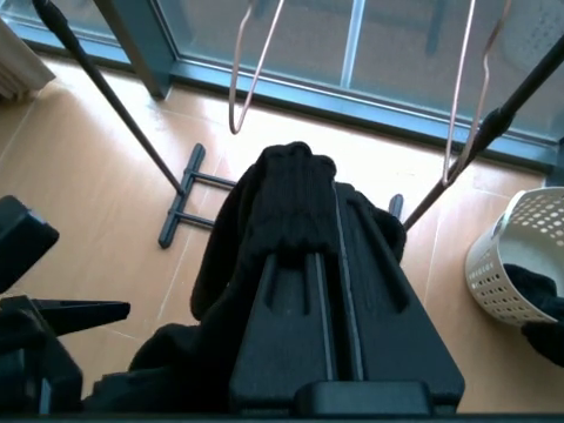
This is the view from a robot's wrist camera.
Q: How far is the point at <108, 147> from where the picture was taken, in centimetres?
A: About 150.2 centimetres.
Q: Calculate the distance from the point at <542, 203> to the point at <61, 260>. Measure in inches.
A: ~62.6 inches
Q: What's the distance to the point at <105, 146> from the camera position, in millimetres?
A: Depth: 1505 millimetres.
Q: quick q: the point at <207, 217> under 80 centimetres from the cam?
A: No
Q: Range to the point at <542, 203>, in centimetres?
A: Roughly 109.3 centimetres from the viewpoint.
